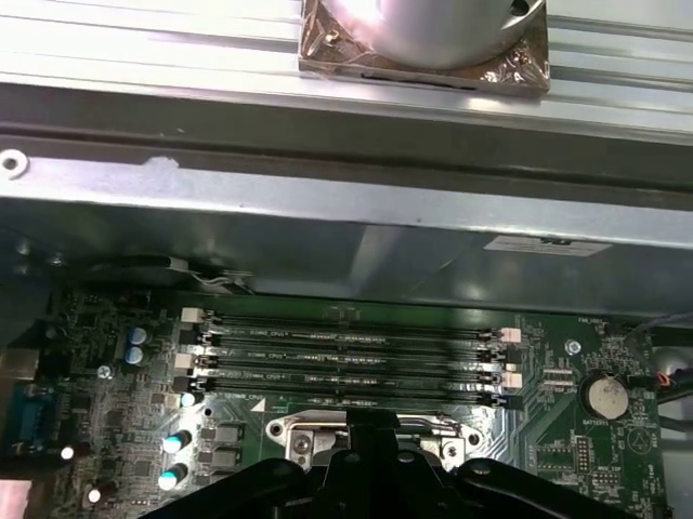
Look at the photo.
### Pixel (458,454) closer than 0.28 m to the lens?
yes

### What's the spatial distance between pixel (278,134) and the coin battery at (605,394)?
approx. 0.215 m

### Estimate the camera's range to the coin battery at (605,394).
approx. 0.210 m

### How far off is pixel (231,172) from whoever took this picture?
approx. 0.069 m

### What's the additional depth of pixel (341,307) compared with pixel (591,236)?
approx. 0.144 m

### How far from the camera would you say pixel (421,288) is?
approx. 0.182 m

